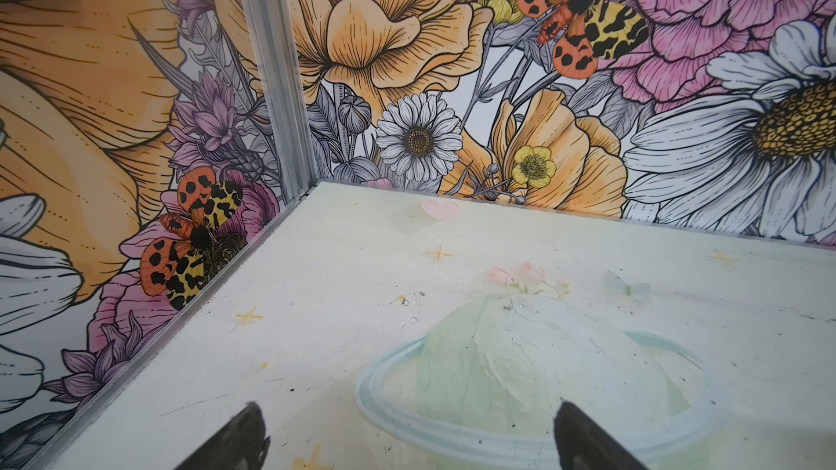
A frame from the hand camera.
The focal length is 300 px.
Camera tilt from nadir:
55 deg
